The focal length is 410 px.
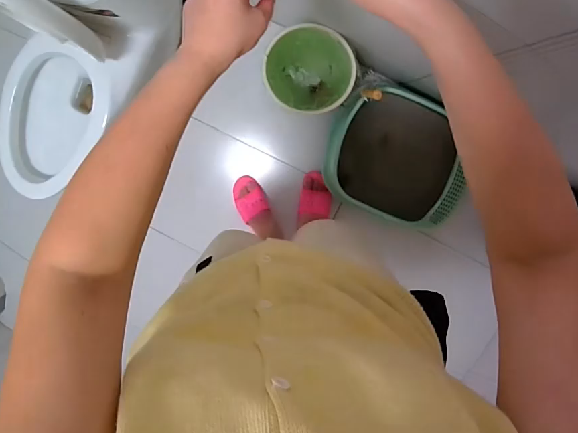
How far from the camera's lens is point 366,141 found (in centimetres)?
124.9

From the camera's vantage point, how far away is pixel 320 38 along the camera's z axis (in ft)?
3.182

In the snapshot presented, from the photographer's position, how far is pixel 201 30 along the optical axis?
31.9 centimetres

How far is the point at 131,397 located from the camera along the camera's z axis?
0.219 m

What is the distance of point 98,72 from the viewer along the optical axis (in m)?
0.901

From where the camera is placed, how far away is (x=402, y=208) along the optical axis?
1.235 metres

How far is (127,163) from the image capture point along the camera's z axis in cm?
27.7

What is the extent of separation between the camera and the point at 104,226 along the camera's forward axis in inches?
10.50

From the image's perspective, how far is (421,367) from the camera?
249 millimetres
